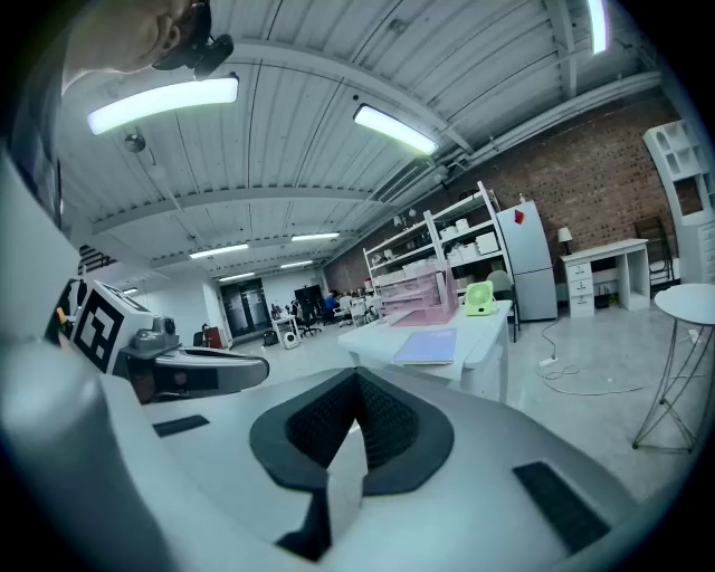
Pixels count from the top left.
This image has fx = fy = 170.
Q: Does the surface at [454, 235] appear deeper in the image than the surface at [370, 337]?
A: Yes.
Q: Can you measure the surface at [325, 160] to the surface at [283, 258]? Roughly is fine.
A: 3.9 metres.
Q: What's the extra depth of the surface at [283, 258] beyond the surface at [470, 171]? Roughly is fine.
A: 3.1 metres.
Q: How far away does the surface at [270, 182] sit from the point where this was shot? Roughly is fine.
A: 2.1 metres.
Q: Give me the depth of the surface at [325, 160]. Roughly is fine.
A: 2.0 metres.
